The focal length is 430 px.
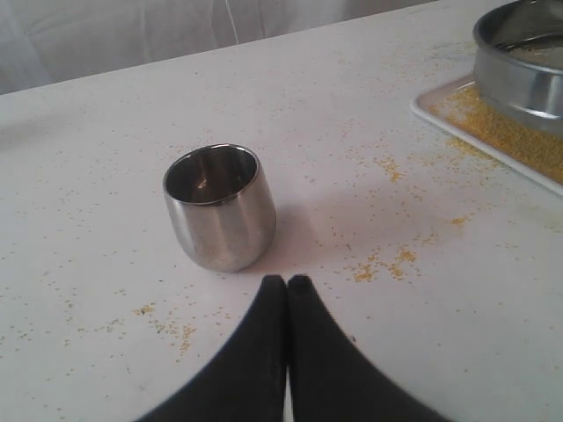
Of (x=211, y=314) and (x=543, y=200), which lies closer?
(x=211, y=314)

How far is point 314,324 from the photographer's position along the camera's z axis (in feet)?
0.29

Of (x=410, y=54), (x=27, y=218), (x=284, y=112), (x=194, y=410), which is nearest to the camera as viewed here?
(x=194, y=410)

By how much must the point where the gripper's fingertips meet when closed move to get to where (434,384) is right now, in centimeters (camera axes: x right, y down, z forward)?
(8.2, 7.3, 11.9)

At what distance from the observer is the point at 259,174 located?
0.28 metres

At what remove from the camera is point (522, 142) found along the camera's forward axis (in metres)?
0.39

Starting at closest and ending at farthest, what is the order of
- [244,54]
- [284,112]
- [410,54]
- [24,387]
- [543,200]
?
[24,387], [543,200], [284,112], [410,54], [244,54]

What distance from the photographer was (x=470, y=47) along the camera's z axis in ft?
1.84

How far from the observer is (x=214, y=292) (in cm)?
30.8

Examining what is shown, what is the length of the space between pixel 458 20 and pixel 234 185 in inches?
19.33

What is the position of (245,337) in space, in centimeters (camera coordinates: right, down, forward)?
(-0.7, 2.8, 8.5)

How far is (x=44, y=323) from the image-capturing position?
0.31 metres

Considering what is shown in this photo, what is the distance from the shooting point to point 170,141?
47.8 centimetres

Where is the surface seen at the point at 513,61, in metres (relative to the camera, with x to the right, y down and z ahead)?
(0.173, -0.097, 0.325)

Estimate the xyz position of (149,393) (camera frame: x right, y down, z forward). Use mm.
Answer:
(-77, 119, 258)

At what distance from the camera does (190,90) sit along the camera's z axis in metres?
0.57

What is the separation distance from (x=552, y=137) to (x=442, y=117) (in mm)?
98

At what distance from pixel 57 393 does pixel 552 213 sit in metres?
0.36

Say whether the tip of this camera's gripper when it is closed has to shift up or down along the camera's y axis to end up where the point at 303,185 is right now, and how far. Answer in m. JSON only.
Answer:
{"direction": "up", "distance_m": 0.037}

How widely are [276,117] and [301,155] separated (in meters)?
0.09

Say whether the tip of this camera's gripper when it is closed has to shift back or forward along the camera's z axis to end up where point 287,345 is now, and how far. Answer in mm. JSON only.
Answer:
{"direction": "back", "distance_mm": 28}

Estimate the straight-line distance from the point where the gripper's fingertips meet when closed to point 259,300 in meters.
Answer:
0.02

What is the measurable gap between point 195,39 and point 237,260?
1.829 feet

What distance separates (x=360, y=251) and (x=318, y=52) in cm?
38.6

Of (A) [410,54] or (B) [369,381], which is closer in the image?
(B) [369,381]

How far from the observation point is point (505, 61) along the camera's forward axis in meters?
0.33

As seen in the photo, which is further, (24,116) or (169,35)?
(169,35)
